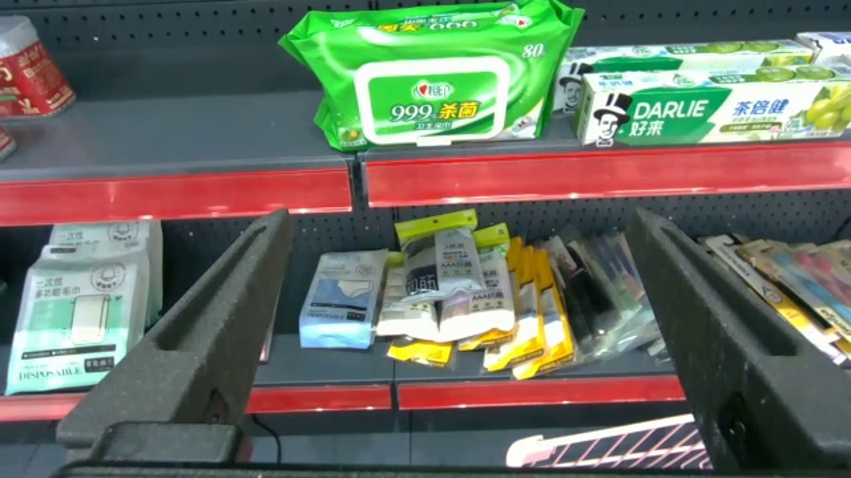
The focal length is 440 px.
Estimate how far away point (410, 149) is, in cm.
38.4
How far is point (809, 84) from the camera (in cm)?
36.2
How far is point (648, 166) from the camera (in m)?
0.401
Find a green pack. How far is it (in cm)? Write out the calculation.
Location: (645, 108)
Edges: (712, 71), (715, 142)
Size in the image = sqrt((715 - 712)^2 + (142 - 71)^2) = 71 px
Real size ≈ 6.2 cm
Distance = focal length * real size / size in the image = 440 * 6.2 / 71 = 38.4 cm
